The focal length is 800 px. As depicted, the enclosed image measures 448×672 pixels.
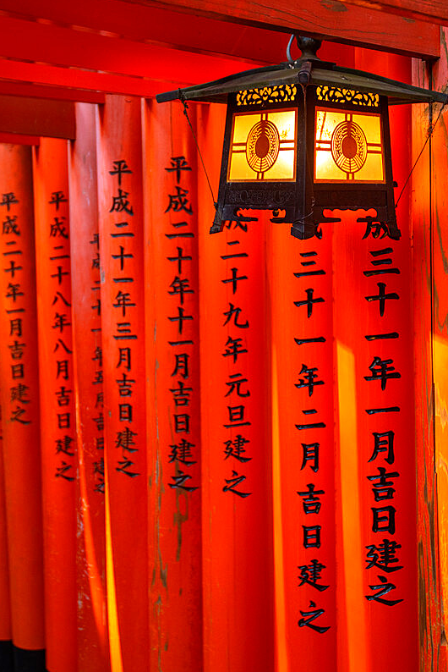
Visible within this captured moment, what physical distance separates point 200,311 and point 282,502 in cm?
111

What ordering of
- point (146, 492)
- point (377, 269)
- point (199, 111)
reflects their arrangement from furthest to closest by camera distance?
1. point (146, 492)
2. point (199, 111)
3. point (377, 269)

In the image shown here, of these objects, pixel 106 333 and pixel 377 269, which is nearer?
pixel 377 269

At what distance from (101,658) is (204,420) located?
6.91ft

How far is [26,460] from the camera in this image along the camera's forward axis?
20.1 feet

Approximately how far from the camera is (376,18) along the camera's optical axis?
2.84 metres

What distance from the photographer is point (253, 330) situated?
161 inches

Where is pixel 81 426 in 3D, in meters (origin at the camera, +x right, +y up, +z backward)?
(-0.96, -0.61, -5.40)

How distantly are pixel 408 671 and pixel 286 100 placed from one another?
2.50m

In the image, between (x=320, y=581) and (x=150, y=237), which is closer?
(x=320, y=581)

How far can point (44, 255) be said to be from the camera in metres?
5.75

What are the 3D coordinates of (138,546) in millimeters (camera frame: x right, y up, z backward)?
(-528, -1293, -4927)

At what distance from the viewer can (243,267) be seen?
4059mm

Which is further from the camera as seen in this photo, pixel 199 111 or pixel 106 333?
pixel 106 333

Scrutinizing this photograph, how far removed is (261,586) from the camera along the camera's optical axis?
13.8ft

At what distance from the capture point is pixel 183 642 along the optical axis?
14.7 ft

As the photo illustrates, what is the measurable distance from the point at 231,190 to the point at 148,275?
1763mm

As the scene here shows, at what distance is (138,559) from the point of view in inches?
194

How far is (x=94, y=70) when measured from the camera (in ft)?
11.9

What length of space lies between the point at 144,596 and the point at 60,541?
108cm

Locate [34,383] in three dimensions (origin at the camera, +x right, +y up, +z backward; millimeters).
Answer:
(-1449, -365, -6116)

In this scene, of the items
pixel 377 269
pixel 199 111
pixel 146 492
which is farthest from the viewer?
pixel 146 492

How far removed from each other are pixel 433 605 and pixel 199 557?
157cm
